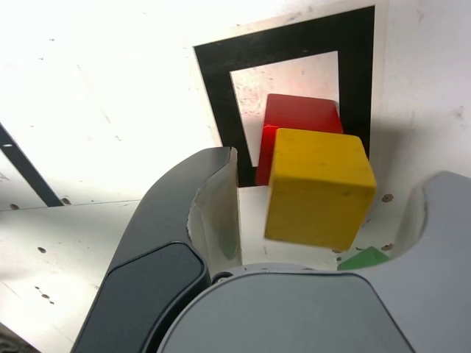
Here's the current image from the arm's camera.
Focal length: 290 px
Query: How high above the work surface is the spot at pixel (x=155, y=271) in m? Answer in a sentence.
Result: Relative to the work surface, the height of the spot at pixel (x=155, y=271) is 0.135m.
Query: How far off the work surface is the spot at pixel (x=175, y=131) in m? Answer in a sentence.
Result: The spot at pixel (x=175, y=131) is 0.000m above the work surface.
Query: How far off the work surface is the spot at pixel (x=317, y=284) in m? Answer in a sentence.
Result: Measured up from the work surface, the spot at pixel (x=317, y=284) is at 0.138m.
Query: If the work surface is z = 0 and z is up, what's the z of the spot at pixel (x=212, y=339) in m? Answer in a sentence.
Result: Relative to the work surface, the height of the spot at pixel (x=212, y=339) is 0.151m.
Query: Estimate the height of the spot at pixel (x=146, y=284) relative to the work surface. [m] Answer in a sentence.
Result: Measured up from the work surface, the spot at pixel (x=146, y=284) is at 0.139m.
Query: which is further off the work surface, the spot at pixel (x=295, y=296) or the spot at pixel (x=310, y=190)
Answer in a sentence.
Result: The one that's higher is the spot at pixel (x=295, y=296).
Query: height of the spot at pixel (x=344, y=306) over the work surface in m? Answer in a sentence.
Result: Measured up from the work surface, the spot at pixel (x=344, y=306) is at 0.143m.
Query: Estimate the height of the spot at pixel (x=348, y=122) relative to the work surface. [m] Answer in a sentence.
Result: Relative to the work surface, the height of the spot at pixel (x=348, y=122) is 0.000m.
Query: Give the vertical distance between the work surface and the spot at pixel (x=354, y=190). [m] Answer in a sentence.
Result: The spot at pixel (x=354, y=190) is 0.080m above the work surface.
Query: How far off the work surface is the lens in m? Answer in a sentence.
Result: The camera is 0.173m above the work surface.
